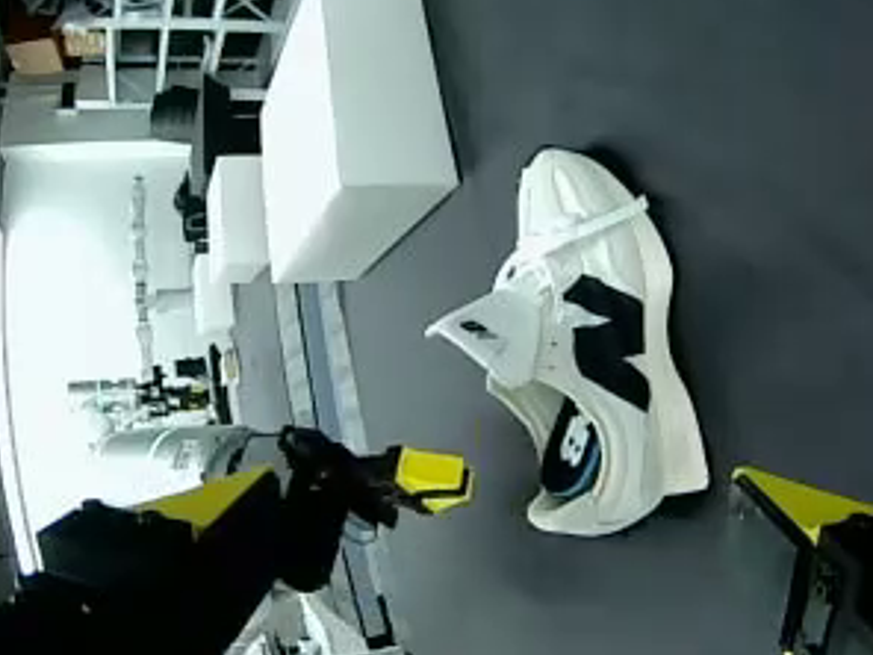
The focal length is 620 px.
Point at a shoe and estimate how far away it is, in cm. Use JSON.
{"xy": [570, 346], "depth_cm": 39.9}
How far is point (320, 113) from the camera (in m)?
0.67
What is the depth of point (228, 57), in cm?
448.6
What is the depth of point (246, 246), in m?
1.64
